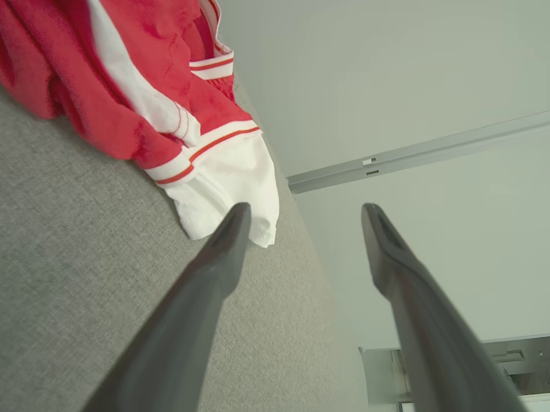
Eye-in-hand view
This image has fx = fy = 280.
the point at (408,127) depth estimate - 62.5 centimeters
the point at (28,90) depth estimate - 10.7 centimeters
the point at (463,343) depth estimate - 5.9 centimeters
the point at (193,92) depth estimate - 20.6 centimeters
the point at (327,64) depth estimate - 58.4 centimeters
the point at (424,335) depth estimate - 6.4 centimeters
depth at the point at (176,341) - 6.4 centimeters
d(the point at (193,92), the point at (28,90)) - 11.2 centimeters
